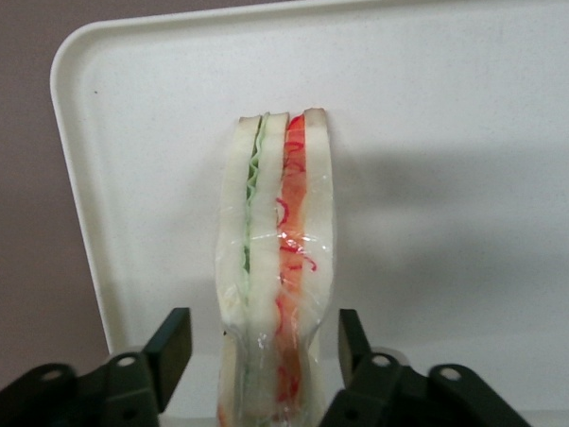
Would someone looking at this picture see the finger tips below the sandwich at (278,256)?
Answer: yes
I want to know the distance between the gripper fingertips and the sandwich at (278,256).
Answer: 1.5 in
